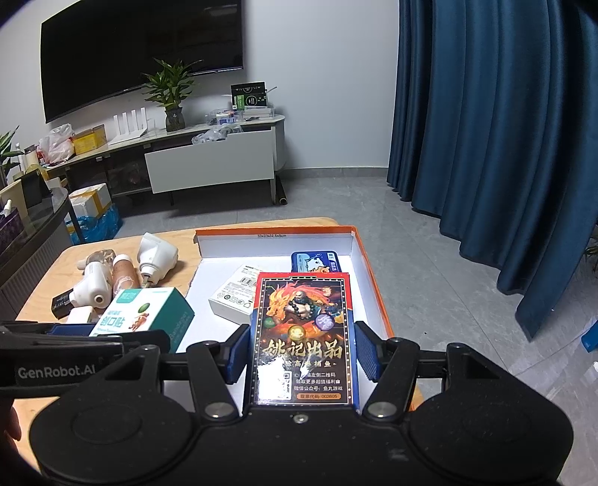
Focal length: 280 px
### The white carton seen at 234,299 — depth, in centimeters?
29.7 centimeters

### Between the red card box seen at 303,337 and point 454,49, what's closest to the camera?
The red card box seen at 303,337

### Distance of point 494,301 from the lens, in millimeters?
850 millimeters

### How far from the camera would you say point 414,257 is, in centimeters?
107.8 centimeters

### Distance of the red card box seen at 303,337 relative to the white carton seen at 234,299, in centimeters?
17.9 centimeters

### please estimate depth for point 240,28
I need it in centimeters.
109.9 centimeters

